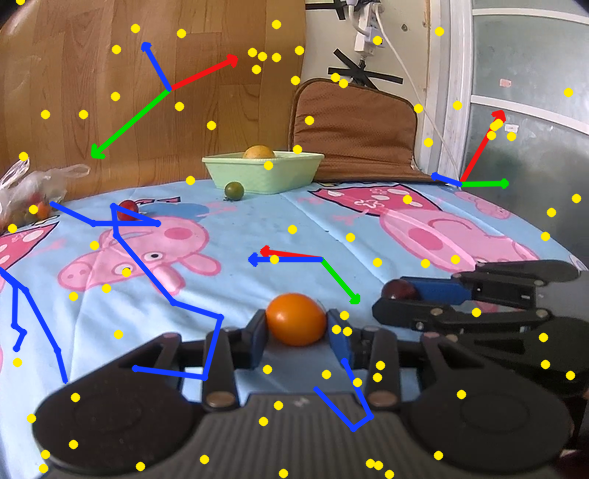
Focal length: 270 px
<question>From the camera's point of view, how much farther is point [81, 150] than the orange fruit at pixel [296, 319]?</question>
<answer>27.1 centimetres.</answer>
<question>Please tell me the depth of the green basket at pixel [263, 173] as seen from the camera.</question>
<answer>38.0 centimetres.</answer>
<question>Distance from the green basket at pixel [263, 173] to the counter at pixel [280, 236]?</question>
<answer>14.8 centimetres.</answer>
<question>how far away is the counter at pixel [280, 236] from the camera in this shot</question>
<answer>27.4 centimetres.</answer>
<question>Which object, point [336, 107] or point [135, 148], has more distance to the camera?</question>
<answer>Point [336, 107].</answer>
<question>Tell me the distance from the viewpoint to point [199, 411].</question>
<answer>5.4 centimetres.</answer>
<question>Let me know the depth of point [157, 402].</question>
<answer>5.2 centimetres.</answer>
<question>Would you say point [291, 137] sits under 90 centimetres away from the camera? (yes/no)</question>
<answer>Yes.</answer>
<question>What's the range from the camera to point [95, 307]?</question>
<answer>15.8 centimetres.</answer>
